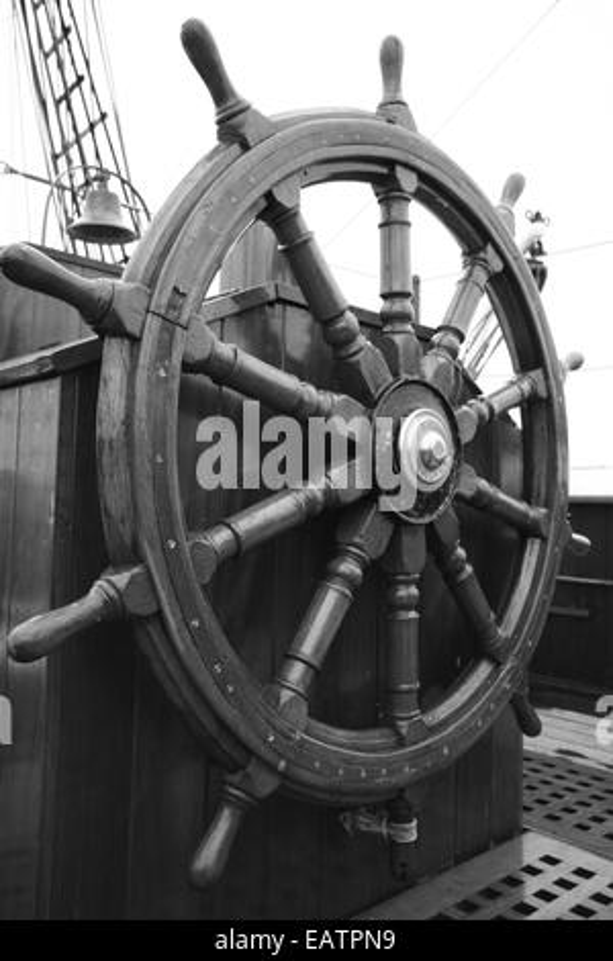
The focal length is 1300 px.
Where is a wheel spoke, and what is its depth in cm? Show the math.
Location: (403, 626)
Opposite edges: (401, 737), (407, 526)
Size in the image = sqrt((407 - 401)^2 + (737 - 526)^2) = 211 px
Actual size ≈ 38.0 cm
Depth = focal length * actual size / size in the image = 1300 * 38.0 / 211 = 234.1 cm
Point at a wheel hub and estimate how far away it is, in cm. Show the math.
Location: (417, 450)
Opposite edges: (411, 381), (421, 522)
Size in the image = sqrt((421 - 411)^2 + (522 - 381)^2) = 141 px
Actual size ≈ 25.3 cm
Depth = focal length * actual size / size in the image = 1300 * 25.3 / 141 = 233.3 cm
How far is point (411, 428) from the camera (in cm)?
230.2
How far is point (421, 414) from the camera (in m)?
2.334
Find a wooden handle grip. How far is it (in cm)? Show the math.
Location: (62, 626)
Opposite edges: (11, 653), (117, 598)
Size in the image = sqrt((117 - 11)^2 + (653 - 598)^2) = 119 px
Actual size ≈ 17.2 cm
Depth = focal length * actual size / size in the image = 1300 * 17.2 / 119 = 187.9 cm
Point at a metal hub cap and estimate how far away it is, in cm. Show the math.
Location: (426, 450)
Opposite edges: (421, 409), (430, 489)
Size in the image = sqrt((430 - 421)^2 + (489 - 409)^2) = 81 px
Actual size ≈ 14.3 cm
Depth = focal length * actual size / size in the image = 1300 * 14.3 / 81 = 229.5 cm
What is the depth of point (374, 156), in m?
2.322
